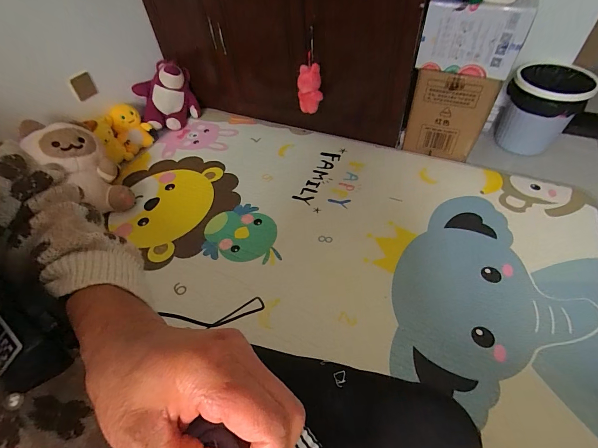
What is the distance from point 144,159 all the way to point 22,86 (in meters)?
0.48

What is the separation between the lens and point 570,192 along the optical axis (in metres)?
1.12

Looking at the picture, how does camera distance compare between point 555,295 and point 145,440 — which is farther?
point 555,295

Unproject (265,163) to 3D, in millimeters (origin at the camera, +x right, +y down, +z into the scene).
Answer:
(-142, -248, 1312)

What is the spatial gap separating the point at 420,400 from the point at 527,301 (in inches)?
31.06

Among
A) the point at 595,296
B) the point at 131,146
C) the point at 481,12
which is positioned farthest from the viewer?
the point at 131,146

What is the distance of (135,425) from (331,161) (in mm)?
1226

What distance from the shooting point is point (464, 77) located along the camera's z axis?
1060mm

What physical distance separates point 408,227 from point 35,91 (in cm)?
147.4

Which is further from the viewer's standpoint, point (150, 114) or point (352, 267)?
point (150, 114)

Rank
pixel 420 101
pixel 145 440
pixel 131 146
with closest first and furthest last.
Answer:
pixel 145 440
pixel 420 101
pixel 131 146

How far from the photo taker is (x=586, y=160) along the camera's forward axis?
1.18 metres

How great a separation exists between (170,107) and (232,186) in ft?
1.81

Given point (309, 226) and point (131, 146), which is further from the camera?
point (131, 146)

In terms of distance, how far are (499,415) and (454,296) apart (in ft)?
0.95

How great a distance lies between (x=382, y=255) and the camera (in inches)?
38.90

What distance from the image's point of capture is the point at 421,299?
88.2 centimetres

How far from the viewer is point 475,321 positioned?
2.741 ft

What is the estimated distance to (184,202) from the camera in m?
1.23

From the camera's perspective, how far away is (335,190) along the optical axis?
1.19 meters

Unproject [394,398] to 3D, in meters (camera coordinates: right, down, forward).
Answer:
(0.086, 0.156, 0.279)

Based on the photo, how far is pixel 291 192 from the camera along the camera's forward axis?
1194 mm

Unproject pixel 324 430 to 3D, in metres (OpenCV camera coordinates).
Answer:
(0.022, 0.176, 0.264)
